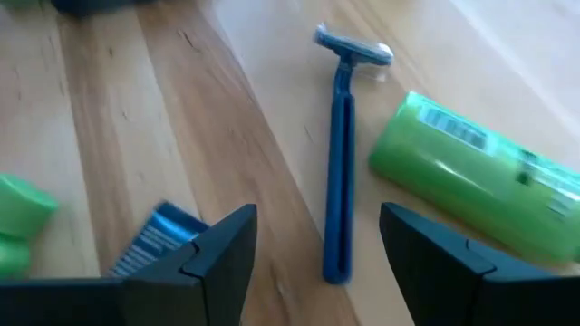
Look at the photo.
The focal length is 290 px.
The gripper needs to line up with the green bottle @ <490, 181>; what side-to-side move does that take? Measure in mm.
right by 60 millimetres
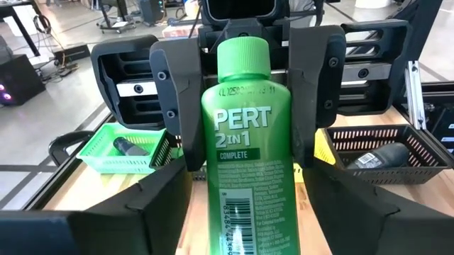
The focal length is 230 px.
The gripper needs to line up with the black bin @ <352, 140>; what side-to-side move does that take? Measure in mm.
right by 227 millimetres
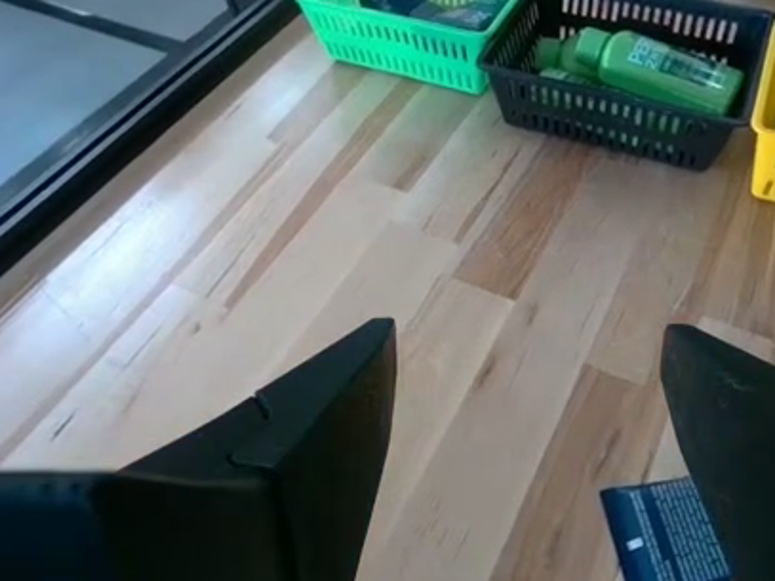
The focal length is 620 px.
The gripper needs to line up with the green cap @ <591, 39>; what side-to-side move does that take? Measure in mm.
right by 61 millimetres
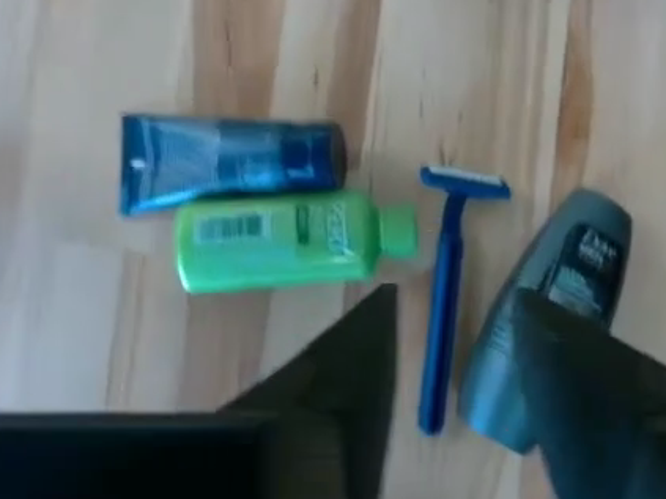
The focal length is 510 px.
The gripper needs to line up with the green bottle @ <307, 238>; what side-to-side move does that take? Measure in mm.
left by 52 millimetres
